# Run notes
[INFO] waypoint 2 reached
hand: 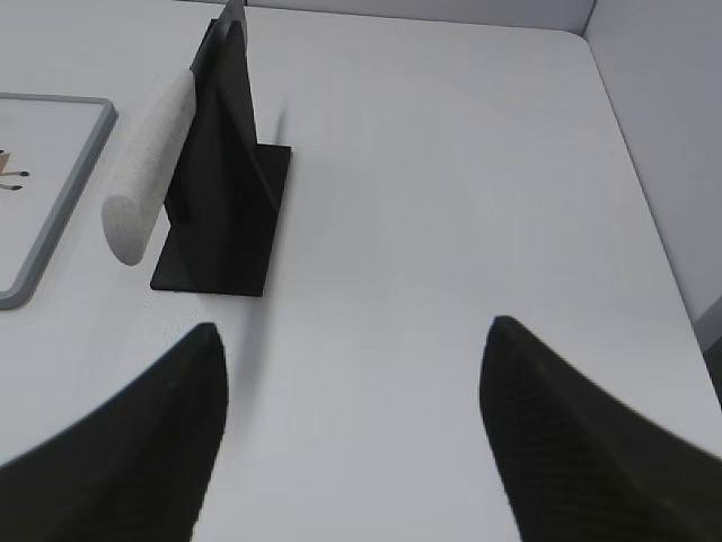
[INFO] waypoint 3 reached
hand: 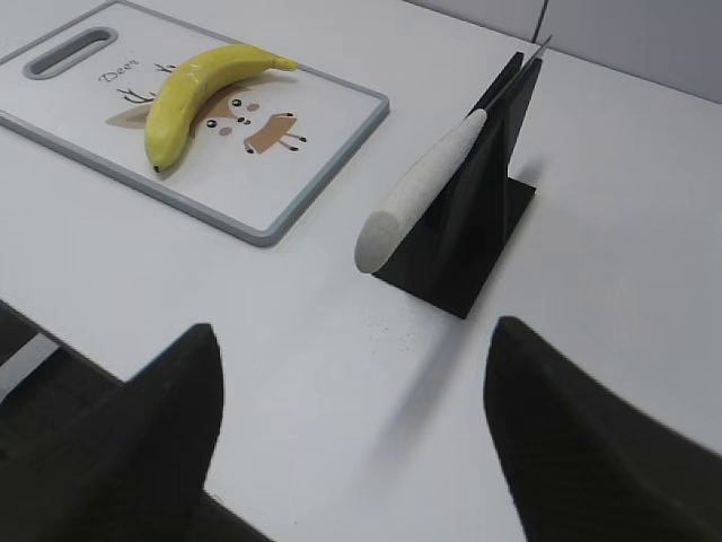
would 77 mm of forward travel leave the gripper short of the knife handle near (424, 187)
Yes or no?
Yes.

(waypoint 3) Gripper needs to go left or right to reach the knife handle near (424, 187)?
Right.

